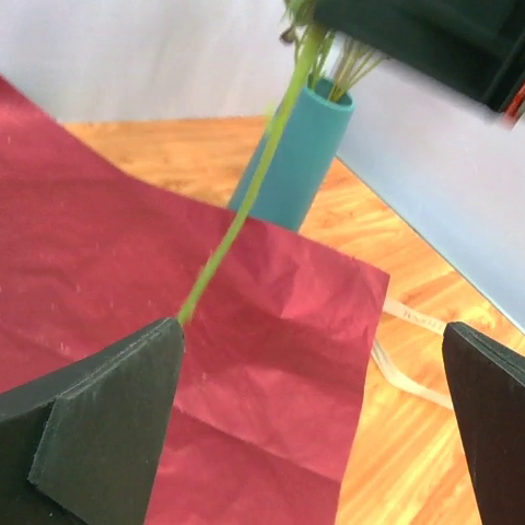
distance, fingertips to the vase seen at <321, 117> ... 38.0 cm.
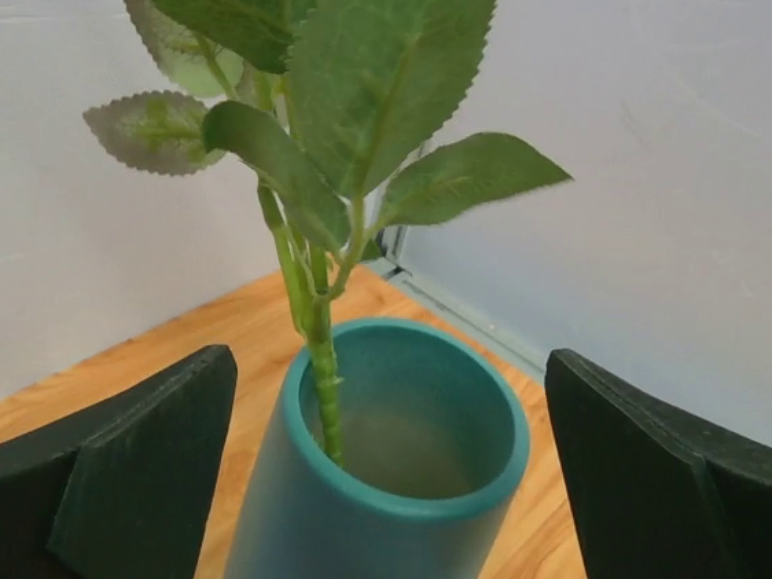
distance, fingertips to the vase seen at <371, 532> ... 4.2 cm.
